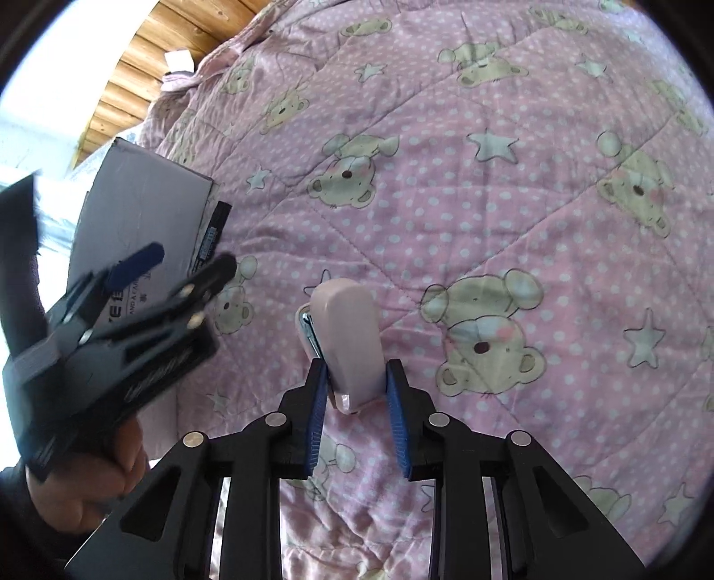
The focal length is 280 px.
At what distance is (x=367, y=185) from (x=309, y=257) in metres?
0.05

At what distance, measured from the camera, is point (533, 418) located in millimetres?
93

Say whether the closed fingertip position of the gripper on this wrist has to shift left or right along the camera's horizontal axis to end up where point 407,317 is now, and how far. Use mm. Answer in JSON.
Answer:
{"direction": "right", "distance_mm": 25}

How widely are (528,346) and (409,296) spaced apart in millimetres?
61

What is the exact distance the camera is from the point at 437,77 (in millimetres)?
137

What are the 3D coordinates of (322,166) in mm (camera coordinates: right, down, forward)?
(-21, -87, 169)

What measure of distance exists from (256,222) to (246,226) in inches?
0.50

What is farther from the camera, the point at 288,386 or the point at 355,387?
the point at 288,386

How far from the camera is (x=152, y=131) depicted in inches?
13.40

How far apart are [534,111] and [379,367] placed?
165 mm

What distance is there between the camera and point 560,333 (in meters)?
0.09

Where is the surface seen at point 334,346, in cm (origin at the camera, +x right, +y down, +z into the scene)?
(-0.7, 2.0, 10.5)

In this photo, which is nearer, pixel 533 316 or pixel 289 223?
pixel 533 316

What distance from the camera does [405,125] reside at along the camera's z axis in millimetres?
144

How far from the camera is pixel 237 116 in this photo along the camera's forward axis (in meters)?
0.25

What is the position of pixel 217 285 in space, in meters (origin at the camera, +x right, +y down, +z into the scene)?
(-0.076, -0.006, 0.141)

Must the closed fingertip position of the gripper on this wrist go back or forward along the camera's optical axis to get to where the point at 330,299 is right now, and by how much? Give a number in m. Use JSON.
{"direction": "back", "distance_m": 0.026}

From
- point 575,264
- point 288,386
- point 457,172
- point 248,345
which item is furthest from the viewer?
point 248,345

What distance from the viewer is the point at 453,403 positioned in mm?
113

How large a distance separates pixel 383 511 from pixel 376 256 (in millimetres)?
142

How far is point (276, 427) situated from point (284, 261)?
0.388 feet

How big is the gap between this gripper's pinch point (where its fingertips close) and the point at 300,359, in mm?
42

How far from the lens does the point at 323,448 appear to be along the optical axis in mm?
141

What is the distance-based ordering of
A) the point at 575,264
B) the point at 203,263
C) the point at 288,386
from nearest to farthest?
the point at 575,264, the point at 288,386, the point at 203,263

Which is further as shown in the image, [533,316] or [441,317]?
[441,317]

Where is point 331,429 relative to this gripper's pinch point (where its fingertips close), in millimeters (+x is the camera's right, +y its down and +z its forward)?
(-14, 38, 11)

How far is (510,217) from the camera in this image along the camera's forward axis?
0.364 ft
